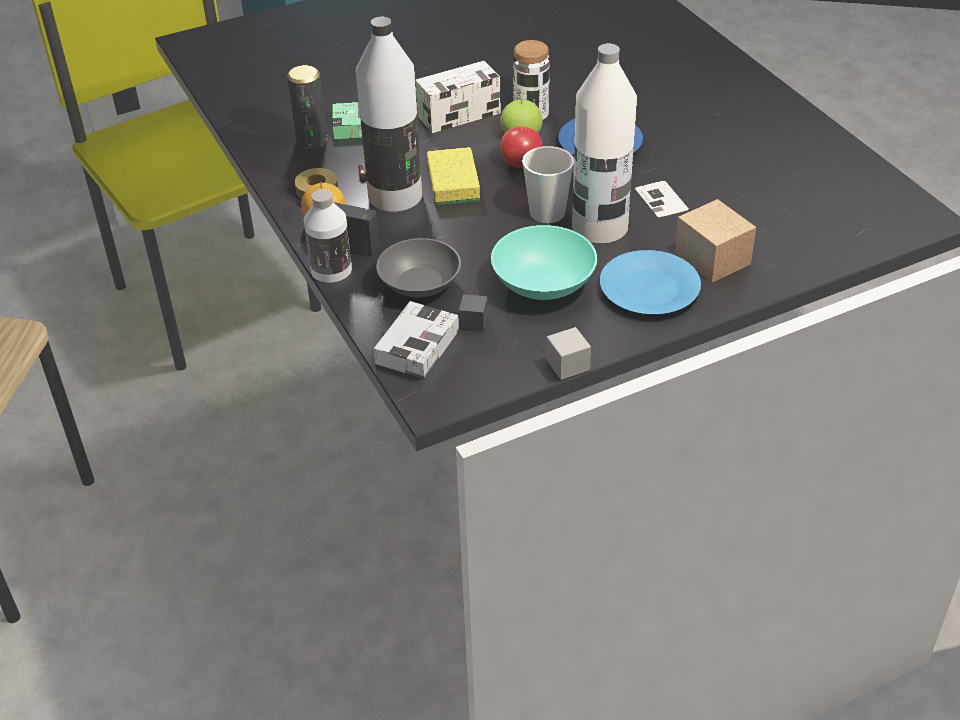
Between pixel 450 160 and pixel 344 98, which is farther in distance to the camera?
pixel 344 98

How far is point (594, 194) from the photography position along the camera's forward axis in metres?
1.969

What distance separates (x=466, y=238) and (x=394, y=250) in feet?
0.423

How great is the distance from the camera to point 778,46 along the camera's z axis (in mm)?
4314

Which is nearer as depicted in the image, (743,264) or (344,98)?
(743,264)

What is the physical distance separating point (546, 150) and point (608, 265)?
22.4cm

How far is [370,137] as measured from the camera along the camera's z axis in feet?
6.617

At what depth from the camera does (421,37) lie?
2.508m

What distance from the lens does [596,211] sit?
6.525 feet

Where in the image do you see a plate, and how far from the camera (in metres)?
[650, 282], 1.950 metres

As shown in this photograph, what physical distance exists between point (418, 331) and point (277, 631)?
1.057 meters

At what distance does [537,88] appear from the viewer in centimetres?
222.9

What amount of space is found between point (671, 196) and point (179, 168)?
4.593ft

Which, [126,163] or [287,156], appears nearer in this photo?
[287,156]

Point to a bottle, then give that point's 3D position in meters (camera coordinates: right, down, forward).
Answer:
[603, 150], at (0.180, -0.306, 1.913)

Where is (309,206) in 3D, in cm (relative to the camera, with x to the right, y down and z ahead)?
(-26.5, -23.8, 203.7)

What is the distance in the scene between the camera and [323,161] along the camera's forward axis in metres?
2.209

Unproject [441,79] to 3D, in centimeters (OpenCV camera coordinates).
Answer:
(-6.6, -48.1, 225.0)

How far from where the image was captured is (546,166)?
2068 mm
